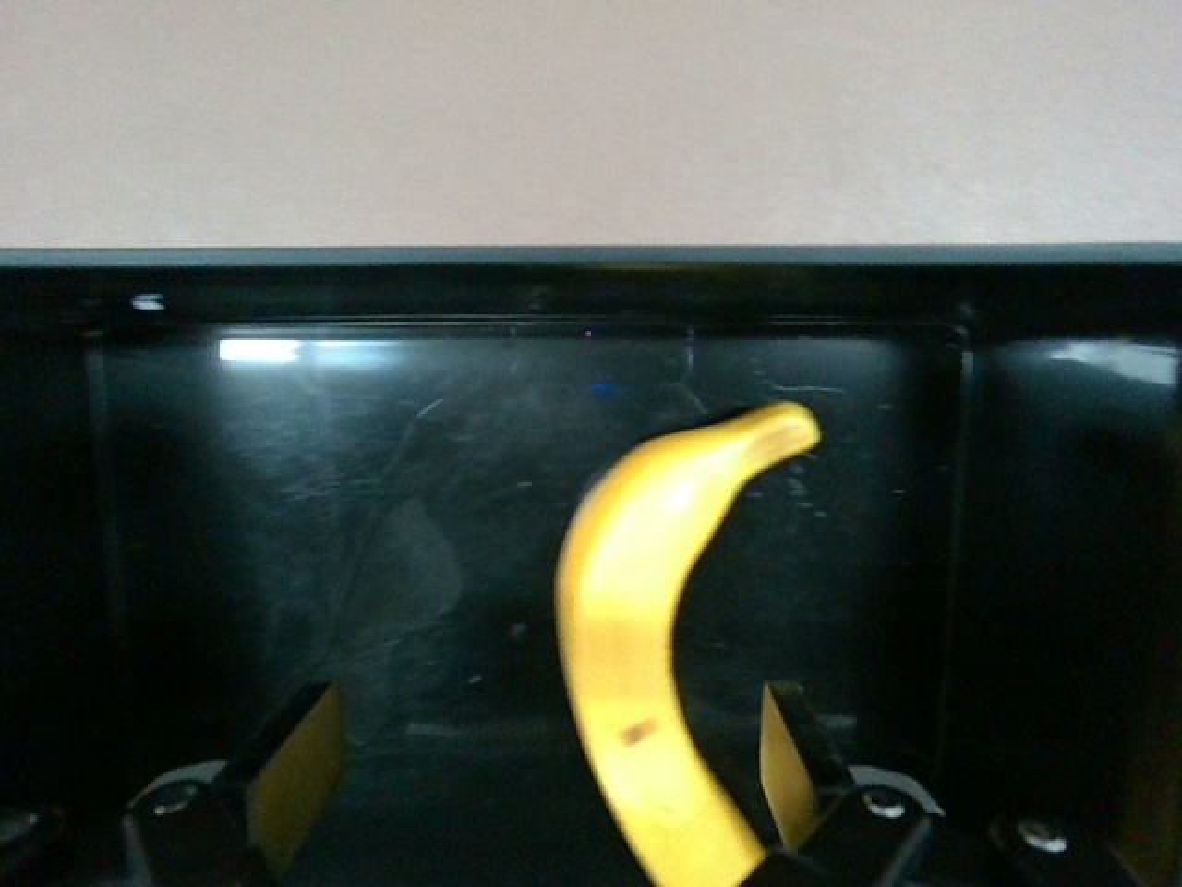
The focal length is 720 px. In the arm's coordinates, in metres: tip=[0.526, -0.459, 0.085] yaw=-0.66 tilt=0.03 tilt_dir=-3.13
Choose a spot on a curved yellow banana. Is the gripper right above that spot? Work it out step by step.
Curved yellow banana: pixel (638, 534)
Going straight down, the gripper lands at: (566, 642)
Gap right in the image ~ 0.022 m
Gap up in the image ~ 0.032 m
Image right, in the arm's axes = (cos(yaw), sin(yaw)) = (cos(-0.66), sin(-0.66)) = (0.790, -0.613)
Image up, in the arm's axes = (-sin(yaw), cos(yaw)) = (0.613, 0.790)
Move = gap right * image right + gap up * image up = 0.022 * (0.790, -0.613) + 0.032 * (0.613, 0.790) = (0.037, 0.012) m
Target = tip + move = (0.526, -0.459) + (0.037, 0.012) = (0.563, -0.447) m
Length of the move = sqrt(0.037**2 + 0.012**2) = 0.039 m
Lined up (within 0.02 m)? 0.039 >= 0.02, so no
